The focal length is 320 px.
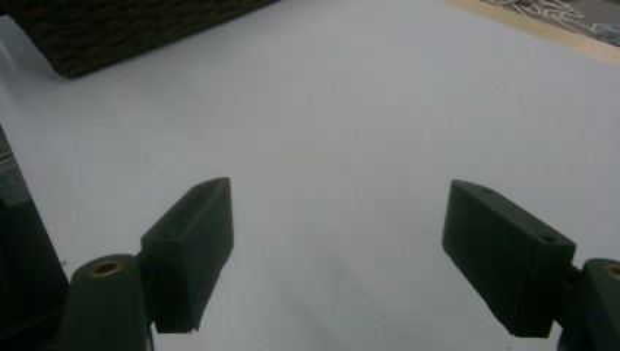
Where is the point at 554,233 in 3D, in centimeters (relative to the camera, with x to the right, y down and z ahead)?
(5.5, 1.3, 7.1)

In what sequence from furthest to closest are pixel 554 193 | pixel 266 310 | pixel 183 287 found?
pixel 554 193, pixel 266 310, pixel 183 287

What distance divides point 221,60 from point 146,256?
31.0 cm

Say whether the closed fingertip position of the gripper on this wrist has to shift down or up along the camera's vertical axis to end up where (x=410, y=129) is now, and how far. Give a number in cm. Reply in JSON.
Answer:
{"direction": "up", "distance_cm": 4.6}

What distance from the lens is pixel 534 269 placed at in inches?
2.69

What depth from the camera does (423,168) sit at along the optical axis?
243 millimetres

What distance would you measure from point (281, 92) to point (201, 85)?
0.081 m

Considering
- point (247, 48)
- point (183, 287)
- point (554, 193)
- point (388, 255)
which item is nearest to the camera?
point (183, 287)

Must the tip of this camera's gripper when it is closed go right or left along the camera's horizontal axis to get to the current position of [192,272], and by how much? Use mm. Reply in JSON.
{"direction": "left", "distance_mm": 35}

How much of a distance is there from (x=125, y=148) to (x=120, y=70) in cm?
11.9

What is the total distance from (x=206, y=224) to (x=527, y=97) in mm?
326

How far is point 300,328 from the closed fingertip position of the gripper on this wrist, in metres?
0.099

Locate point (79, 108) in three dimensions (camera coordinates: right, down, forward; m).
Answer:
(-0.211, -0.061, 0.290)

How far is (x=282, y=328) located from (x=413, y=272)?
8.3 cm

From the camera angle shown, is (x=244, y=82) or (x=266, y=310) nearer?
(x=266, y=310)

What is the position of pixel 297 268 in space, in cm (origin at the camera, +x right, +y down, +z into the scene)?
(-0.7, 5.7, 19.4)

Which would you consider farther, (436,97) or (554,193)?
(436,97)

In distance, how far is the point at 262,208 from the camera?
0.727 feet

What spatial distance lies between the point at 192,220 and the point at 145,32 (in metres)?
0.341

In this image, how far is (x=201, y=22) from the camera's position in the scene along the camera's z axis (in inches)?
14.61

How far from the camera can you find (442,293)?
18.4 cm

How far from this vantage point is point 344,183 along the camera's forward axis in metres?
0.235

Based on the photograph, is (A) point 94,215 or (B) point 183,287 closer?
(B) point 183,287

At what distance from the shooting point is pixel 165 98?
0.980 ft

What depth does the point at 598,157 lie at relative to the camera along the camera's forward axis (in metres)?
0.248

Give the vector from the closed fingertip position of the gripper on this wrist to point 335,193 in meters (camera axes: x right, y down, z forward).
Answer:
(0.010, 0.006, 0.117)

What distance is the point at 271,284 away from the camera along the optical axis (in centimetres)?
18.8
